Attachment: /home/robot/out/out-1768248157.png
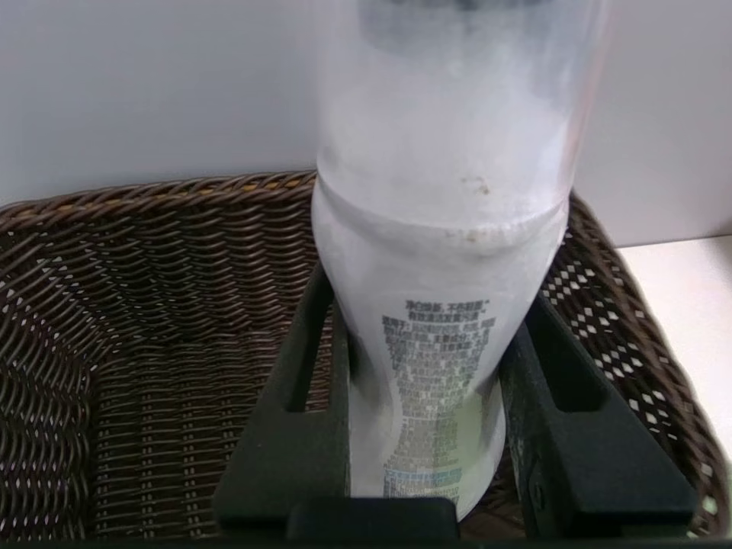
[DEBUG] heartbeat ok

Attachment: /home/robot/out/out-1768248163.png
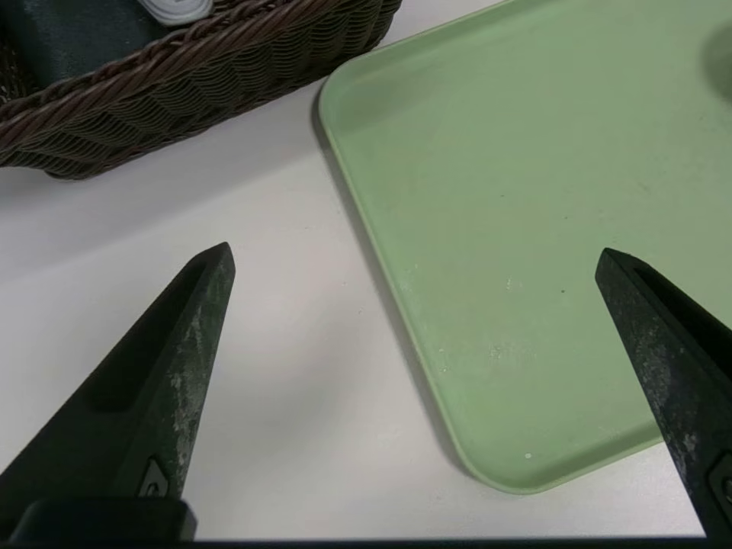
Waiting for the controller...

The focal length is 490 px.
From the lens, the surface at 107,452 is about 68 millimeters away.
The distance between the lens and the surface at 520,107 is 300 millimeters.
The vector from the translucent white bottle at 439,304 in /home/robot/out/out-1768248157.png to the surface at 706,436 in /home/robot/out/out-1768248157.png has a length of 155 millimeters.
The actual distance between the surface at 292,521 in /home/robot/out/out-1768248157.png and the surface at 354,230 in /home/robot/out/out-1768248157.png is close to 56 millimeters.
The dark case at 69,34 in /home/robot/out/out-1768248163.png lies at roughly 236 millimeters from the camera.
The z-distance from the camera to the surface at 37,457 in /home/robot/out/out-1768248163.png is 67 millimeters.
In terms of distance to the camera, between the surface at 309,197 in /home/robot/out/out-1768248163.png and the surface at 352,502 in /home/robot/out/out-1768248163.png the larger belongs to the surface at 309,197 in /home/robot/out/out-1768248163.png.
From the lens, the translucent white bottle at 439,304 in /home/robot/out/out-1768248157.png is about 104 millimeters away.
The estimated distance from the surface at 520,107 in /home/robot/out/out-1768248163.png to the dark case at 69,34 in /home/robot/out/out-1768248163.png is 245 millimeters.
